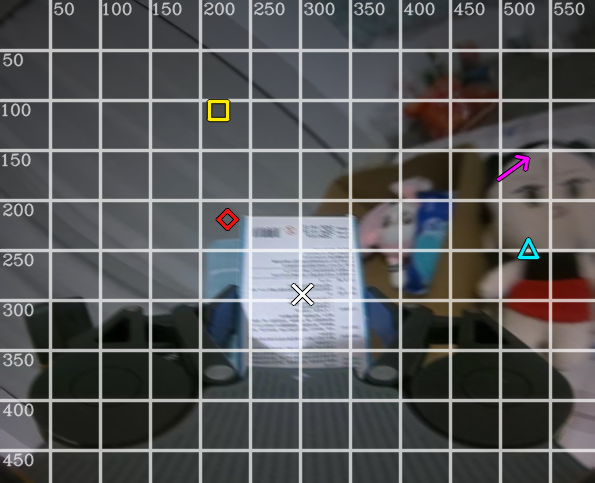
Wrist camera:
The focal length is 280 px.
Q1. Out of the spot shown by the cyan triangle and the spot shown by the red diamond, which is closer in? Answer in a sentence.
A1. The spot shown by the cyan triangle is closer.

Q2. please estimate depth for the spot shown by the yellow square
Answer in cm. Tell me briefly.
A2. Depth: 131.3 centimeters.

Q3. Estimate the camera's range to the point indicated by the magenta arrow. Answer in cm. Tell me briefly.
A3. Roughly 21.7 centimeters.

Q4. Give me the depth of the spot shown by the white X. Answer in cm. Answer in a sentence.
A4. The camera is 12.9 centimeters from the spot shown by the white X.

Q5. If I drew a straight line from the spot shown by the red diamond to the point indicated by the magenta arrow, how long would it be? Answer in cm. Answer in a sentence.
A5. The distance is about 129.0 centimeters.

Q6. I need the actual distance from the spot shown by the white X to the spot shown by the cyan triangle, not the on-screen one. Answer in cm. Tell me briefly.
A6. Roughly 21.7 centimeters in a straight line.

